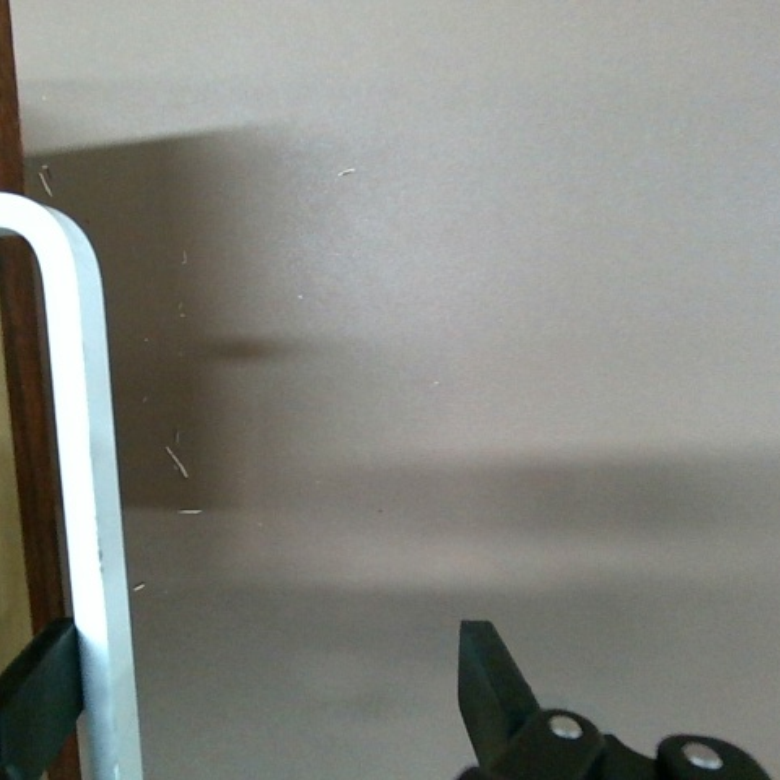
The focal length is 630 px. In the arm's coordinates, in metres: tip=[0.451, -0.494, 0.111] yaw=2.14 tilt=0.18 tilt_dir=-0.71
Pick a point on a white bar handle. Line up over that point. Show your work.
White bar handle: pixel (109, 740)
Where the gripper would land: (339, 497)
Offset right in the picture ≈ -0.030 m
Offset up in the picture ≈ -0.010 m
Picture right, in the arm's axes = (cos(yaw), sin(yaw)) = (cos(2.14), sin(2.14)) = (-0.539, 0.842)
Picture up, in the arm's axes = (-sin(yaw), cos(yaw)) = (-0.842, -0.539)
Move = offset right * picture right + offset up * picture up = -0.030 * (-0.539, 0.842) + (-0.010) * (-0.842, -0.539) = (0.025, -0.020) m
New position = tip + move = (0.451, -0.494) + (0.025, -0.020) = (0.476, -0.514) m
Length of the move = sqrt(0.025^2 + (-0.020)^2) = 0.032 m
Lined up before moving (within 0.02 m)? 0.032 >= 0.02, so no
